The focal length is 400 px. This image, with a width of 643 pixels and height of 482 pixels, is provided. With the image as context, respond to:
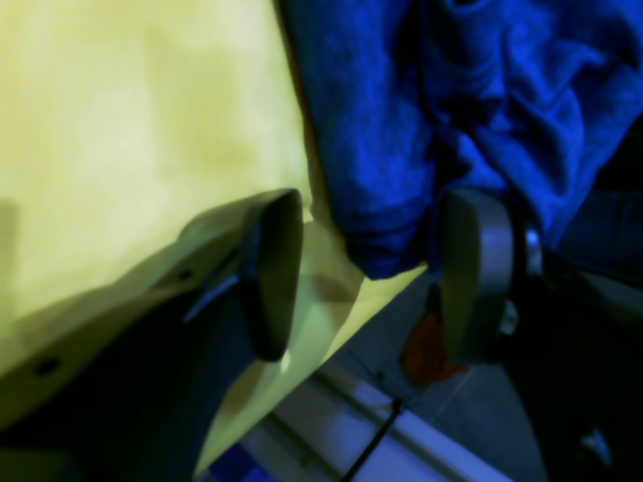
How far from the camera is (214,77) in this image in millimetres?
98

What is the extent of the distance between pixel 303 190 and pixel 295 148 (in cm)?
1.2

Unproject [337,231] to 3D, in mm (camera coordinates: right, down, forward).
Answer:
(6, -3, 130)

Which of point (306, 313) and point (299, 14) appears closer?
point (299, 14)

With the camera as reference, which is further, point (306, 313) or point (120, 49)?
point (306, 313)

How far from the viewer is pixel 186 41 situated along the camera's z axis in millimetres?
92

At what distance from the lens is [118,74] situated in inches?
3.44

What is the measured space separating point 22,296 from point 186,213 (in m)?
0.035

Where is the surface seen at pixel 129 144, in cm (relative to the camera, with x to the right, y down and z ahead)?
(-4.0, -2.1, 9.3)

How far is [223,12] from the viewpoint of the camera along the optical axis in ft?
0.310

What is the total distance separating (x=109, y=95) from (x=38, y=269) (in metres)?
0.038

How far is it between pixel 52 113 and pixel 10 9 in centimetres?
1.7

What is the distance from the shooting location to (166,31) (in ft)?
0.294

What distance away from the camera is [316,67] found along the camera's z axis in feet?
0.329

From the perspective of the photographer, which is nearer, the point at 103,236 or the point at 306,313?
the point at 103,236

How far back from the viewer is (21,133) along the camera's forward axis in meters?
0.082

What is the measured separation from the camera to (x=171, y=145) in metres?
0.098

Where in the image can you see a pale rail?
(409,453)
